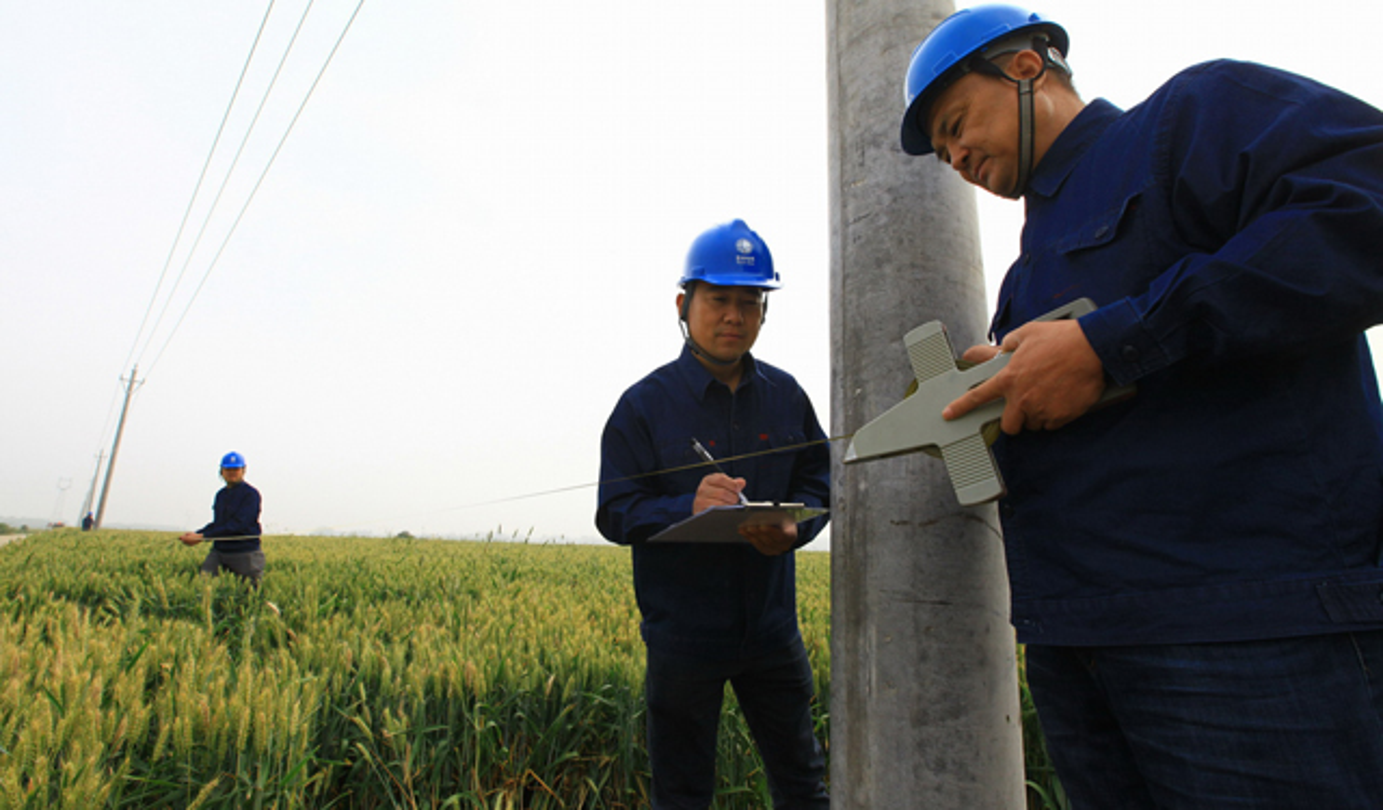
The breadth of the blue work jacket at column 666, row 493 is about 0.56 metres.
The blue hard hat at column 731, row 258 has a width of 0.22 metres.
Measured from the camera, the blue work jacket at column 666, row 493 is 1.95 metres away.
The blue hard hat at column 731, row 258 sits 2.04 metres from the camera.
